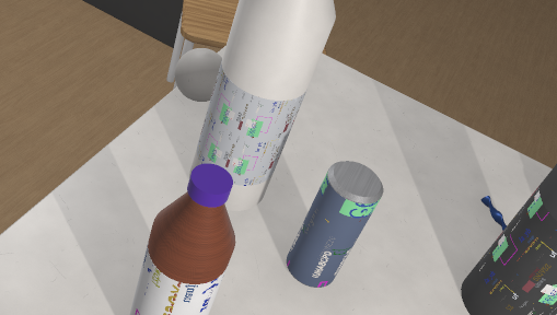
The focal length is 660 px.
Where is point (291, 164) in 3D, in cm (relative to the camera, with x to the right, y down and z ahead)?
(1.5, 0.9, 80.1)

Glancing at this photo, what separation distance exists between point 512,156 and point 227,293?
51.0cm

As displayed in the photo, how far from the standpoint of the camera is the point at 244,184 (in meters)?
0.689

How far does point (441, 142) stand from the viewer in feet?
3.042

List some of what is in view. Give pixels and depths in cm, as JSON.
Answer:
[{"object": "can", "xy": [334, 222], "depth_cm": 60.6}, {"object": "ball", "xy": [197, 73], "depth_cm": 79.0}]

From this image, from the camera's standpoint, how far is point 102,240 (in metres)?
0.635

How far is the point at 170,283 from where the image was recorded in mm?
486

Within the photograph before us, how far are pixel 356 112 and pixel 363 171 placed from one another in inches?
12.55

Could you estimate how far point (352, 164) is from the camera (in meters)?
0.616

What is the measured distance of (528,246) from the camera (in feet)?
2.089

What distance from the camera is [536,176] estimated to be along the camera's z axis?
36.76 inches

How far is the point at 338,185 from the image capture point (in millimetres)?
590

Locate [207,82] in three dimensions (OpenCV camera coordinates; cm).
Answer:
(-8.6, -9.0, 79.4)
